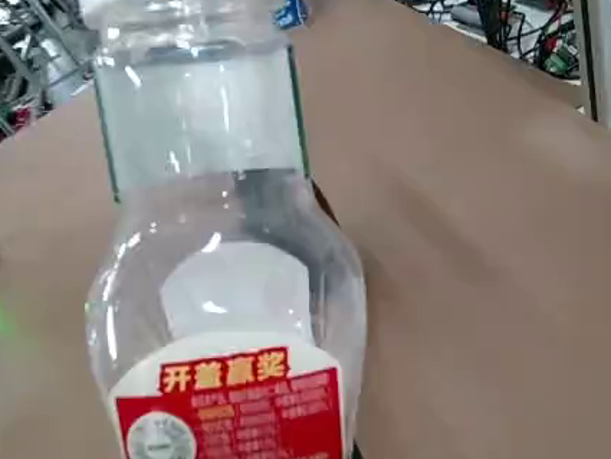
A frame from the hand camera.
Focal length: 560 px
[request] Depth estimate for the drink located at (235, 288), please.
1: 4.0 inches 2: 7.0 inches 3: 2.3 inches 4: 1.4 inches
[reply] 1
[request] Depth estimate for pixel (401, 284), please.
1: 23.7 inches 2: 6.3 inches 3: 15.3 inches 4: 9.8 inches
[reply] 1
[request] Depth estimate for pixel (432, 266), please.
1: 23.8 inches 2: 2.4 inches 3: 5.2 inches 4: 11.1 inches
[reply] 1
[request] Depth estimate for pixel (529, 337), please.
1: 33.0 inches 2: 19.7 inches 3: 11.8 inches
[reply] 2
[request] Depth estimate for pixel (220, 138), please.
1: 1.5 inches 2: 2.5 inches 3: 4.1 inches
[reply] 3
